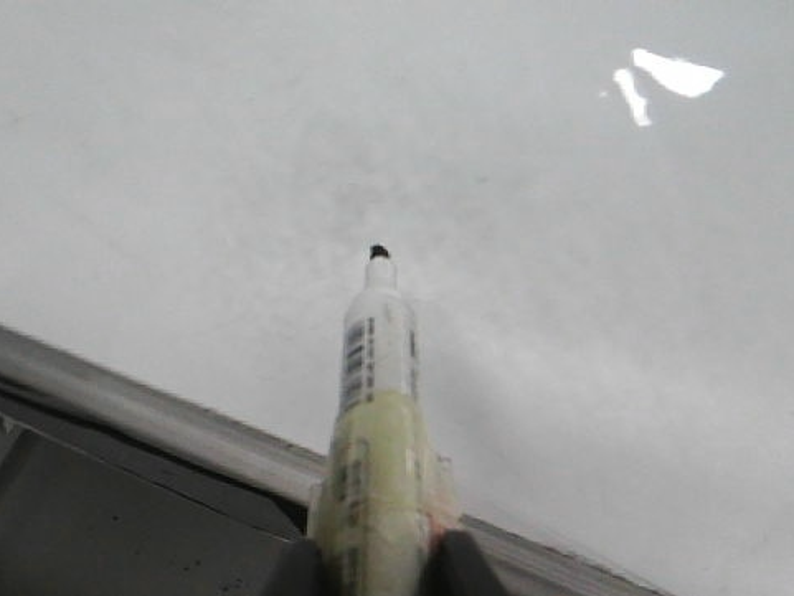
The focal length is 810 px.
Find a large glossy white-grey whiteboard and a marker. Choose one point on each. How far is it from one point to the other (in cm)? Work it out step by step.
Large glossy white-grey whiteboard: at (154, 185), depth ≈ 25.9 cm
Marker: at (385, 504), depth ≈ 11.3 cm
Offset in the image plane ≈ 10.6 cm
Depth offset = 25.9 - 11.3 = 14.6 cm
Total distance = √(offset in the image plane² + depth offset²) = √(10.6² + 14.6²) = 18.0 cm
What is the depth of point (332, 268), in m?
0.24
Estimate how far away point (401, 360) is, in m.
0.14
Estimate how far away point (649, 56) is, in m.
0.19
